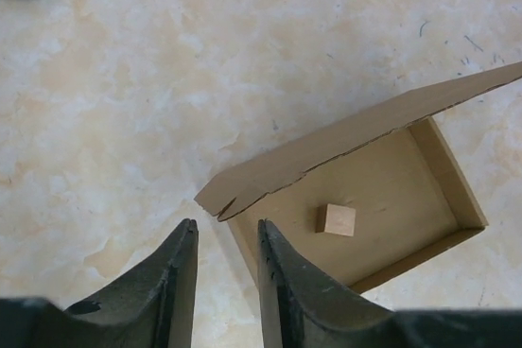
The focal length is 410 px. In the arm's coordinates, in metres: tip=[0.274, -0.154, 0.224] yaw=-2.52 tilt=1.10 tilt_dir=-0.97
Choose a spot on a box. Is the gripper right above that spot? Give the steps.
Box: at (372, 165)
Where the gripper would land: (213, 256)
Error right in the picture ≈ 0.146 m
Error up in the picture ≈ 0.084 m
Picture right, in the arm's axes = (cos(yaw), sin(yaw)) = (cos(-2.52), sin(-2.52)) = (-0.813, -0.582)
Picture up, in the arm's axes = (-sin(yaw), cos(yaw)) = (0.582, -0.813)
Move = error right × picture right + error up × picture up = 0.146 × (-0.813, -0.582) + 0.084 × (0.582, -0.813) = (-0.070, -0.153) m
Goal = tip + move = (0.274, -0.154) + (-0.070, -0.153) = (0.204, -0.307) m
Distance to move = √((-0.070)² + (-0.153)²) = 0.168 m
Lined up (within 0.02 m)? 0.168 ≥ 0.02, so no
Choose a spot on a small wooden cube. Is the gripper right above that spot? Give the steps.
Small wooden cube: at (336, 216)
Where the gripper would land: (213, 256)
Error right in the picture ≈ 0.101 m
Error up in the picture ≈ 0.032 m
Picture right, in the arm's axes = (cos(yaw), sin(yaw)) = (cos(-2.52), sin(-2.52)) = (-0.813, -0.582)
Picture up, in the arm's axes = (-sin(yaw), cos(yaw)) = (0.582, -0.813)
Move = error right × picture right + error up × picture up = 0.101 × (-0.813, -0.582) + 0.032 × (0.582, -0.813) = (-0.063, -0.085) m
Goal = tip + move = (0.274, -0.154) + (-0.063, -0.085) = (0.211, -0.239) m
Distance to move = √((-0.063)² + (-0.085)²) = 0.106 m
Lined up (within 0.02 m)? 0.106 ≥ 0.02, so no
